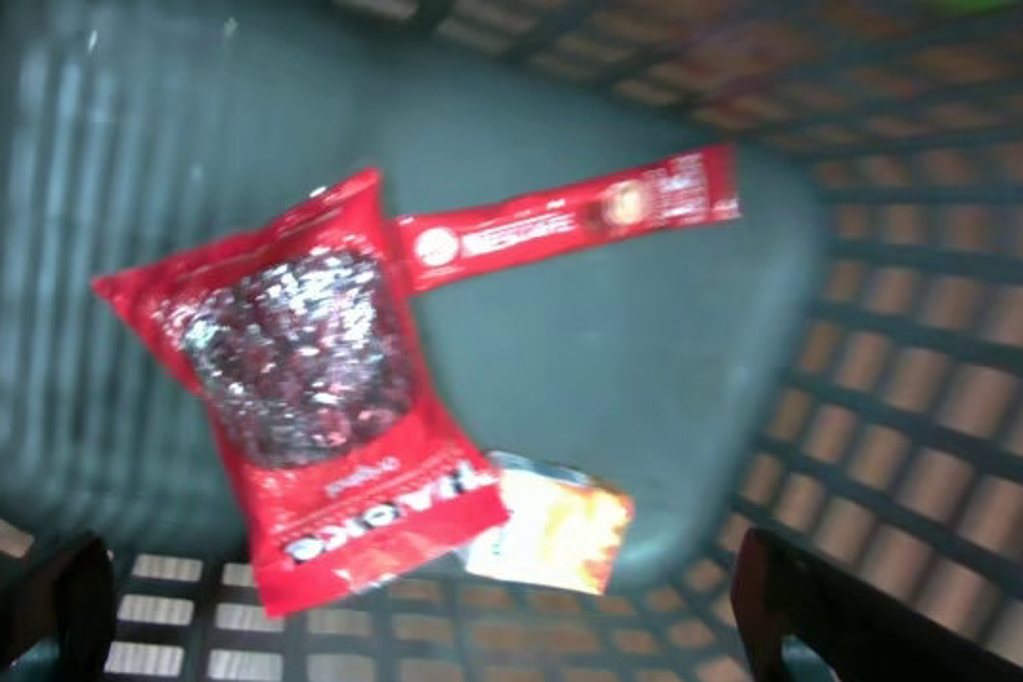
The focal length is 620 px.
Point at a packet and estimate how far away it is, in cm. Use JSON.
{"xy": [266, 314], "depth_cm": 22.6}
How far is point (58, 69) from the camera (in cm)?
22.0
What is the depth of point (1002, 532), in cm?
21.1
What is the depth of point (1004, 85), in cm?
16.7
